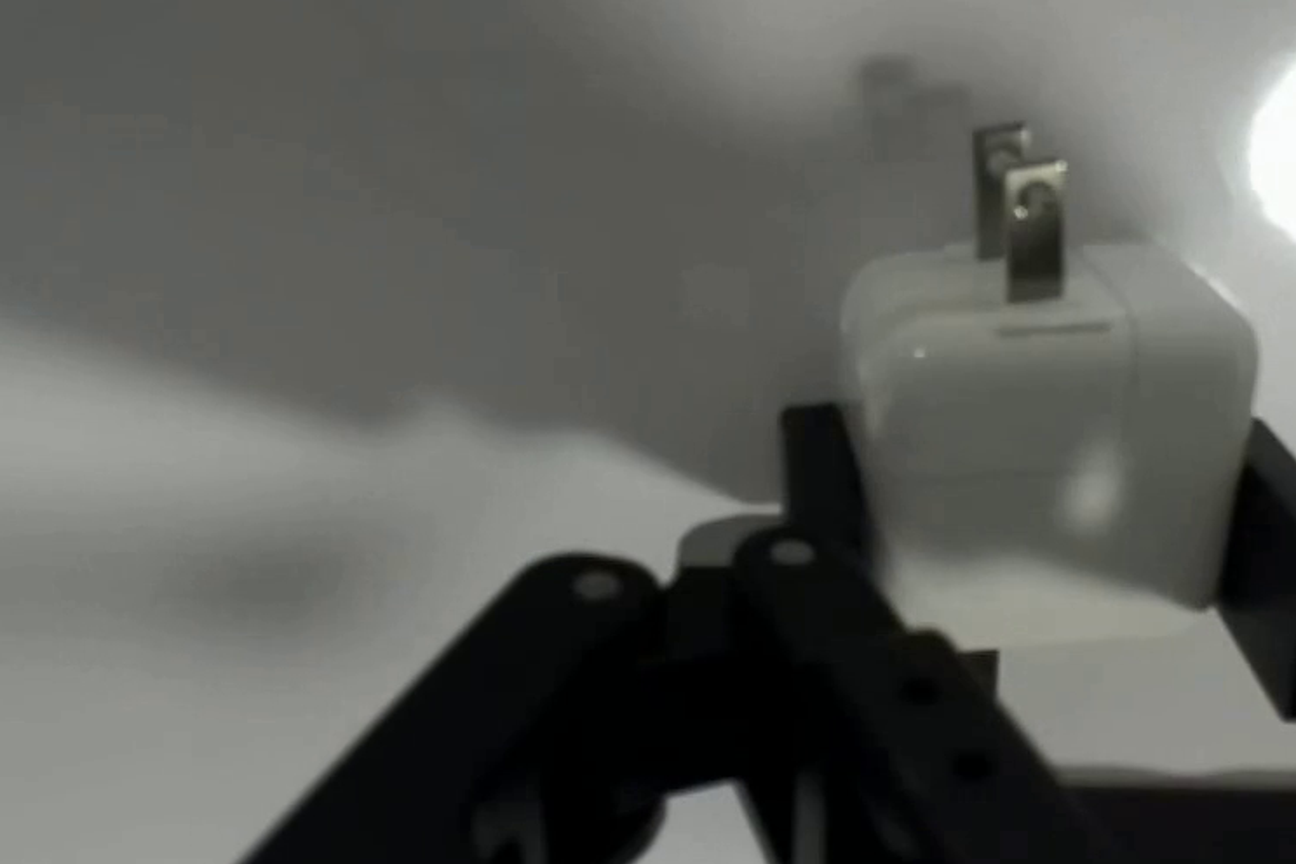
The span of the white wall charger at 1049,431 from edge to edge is 4.5 centimetres.
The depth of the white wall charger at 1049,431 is 14.1 centimetres.
